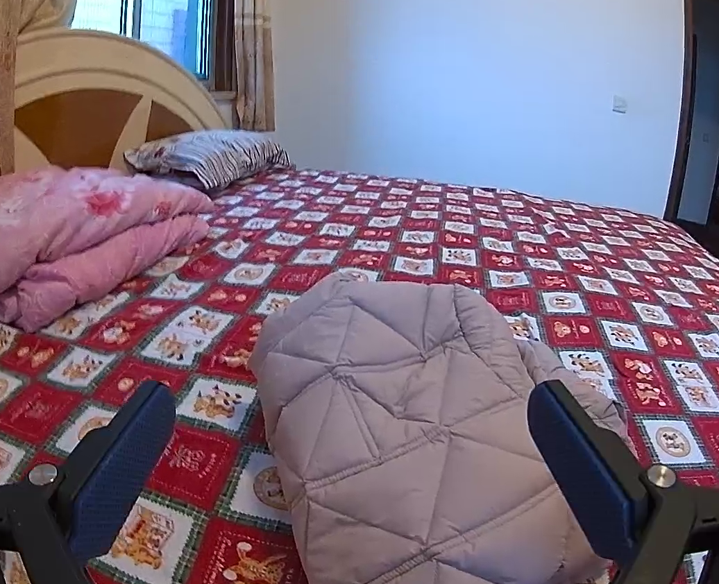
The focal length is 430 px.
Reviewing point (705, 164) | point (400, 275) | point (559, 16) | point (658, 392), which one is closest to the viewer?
point (658, 392)

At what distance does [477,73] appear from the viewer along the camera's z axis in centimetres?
206.5

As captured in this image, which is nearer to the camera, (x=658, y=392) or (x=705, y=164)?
(x=658, y=392)

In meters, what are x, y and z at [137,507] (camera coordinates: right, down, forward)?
(-0.189, 0.190, 0.300)

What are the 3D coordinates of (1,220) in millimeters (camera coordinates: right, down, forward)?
(-607, -108, 528)

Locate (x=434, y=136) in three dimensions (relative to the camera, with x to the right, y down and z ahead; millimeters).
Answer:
(422, -865, 2258)

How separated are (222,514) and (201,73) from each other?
1982mm

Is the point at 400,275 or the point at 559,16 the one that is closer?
the point at 400,275

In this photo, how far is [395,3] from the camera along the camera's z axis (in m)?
1.956

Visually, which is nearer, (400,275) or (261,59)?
(400,275)

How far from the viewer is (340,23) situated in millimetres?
2050

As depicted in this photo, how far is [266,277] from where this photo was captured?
2.466 ft

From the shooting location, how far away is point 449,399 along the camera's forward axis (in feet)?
1.041

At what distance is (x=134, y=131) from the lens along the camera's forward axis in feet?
4.036

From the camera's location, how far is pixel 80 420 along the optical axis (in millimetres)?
372

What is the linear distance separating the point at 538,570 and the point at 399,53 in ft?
7.856

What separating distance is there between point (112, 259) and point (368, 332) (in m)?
0.521

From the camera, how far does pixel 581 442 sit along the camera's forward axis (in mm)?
82

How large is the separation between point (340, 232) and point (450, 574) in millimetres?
851

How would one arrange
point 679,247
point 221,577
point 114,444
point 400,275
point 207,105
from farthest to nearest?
1. point 207,105
2. point 679,247
3. point 400,275
4. point 221,577
5. point 114,444

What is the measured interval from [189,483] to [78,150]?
1.118 m

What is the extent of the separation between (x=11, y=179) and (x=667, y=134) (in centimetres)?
299.4

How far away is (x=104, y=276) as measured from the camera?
2.032ft
